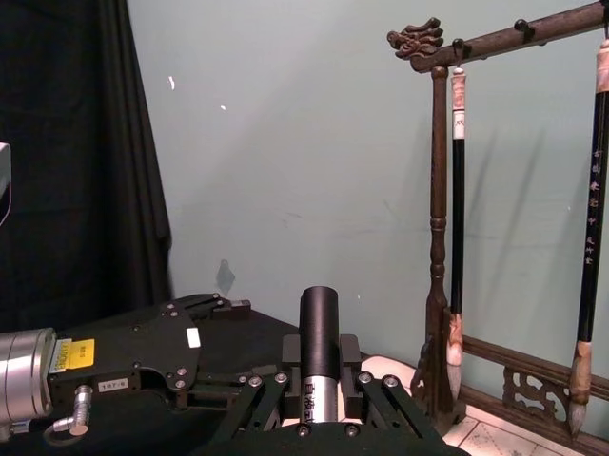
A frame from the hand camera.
<question>Say whether the point at 123,298 is located less than 47cm from the camera that shot this. Return a boolean.</question>
<answer>False</answer>
<question>Kindly provide the distance between the point at 207,434 and the point at 592,200. Use cm. Just the number.</question>
<answer>37.5</answer>
<question>I want to know how far the point at 44,34 is from the camera. Use cm. Just the number.</question>
<answer>72.6</answer>
<question>Would you say the point at 592,200 sits under 38cm away from the camera? Return a boolean.</question>
<answer>True</answer>
